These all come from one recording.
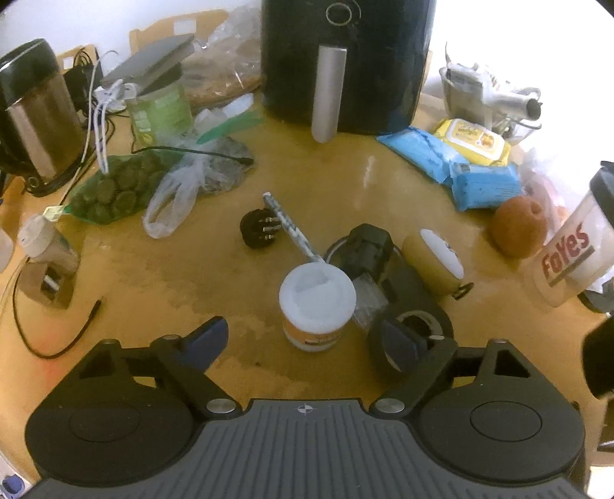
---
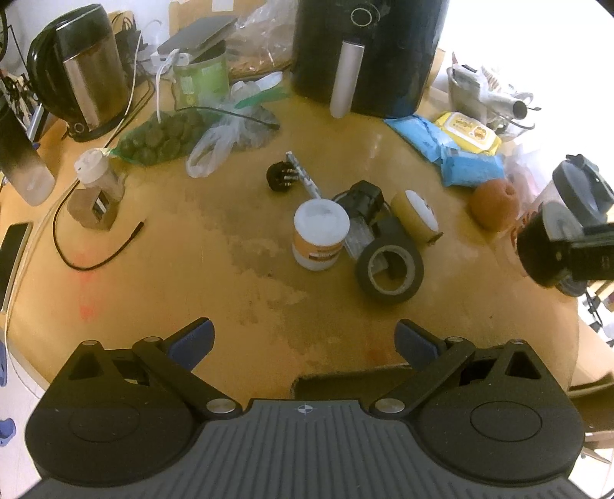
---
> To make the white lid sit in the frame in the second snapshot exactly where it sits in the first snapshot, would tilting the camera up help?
Yes.
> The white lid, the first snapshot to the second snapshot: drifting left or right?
Left.
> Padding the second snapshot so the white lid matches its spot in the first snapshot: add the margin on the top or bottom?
Top.
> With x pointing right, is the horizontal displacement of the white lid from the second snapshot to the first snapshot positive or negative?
Positive.
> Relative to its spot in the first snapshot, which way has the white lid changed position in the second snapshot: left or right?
Left.
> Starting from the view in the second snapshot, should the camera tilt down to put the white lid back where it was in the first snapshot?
No.
